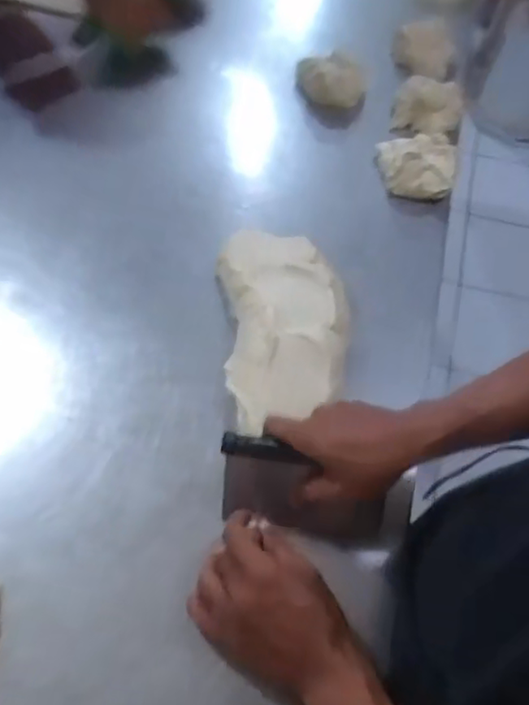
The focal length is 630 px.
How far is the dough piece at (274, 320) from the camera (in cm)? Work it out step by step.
Endpoints: (243, 229), (258, 435)
Real size ~ 23.0 cm
Apparent size = sqrt((258 - 243)**2 + (435 - 229)**2) = 207 px
Distance = focal length * real size / apparent size = 630 * 23.0 / 207 = 70.0 cm
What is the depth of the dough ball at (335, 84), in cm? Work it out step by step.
Endpoints: (295, 81), (366, 81)
Real size ~ 10.8 cm
Apparent size = 366 - 295 = 71 px
Distance = focal length * real size / apparent size = 630 * 10.8 / 71 = 95.8 cm
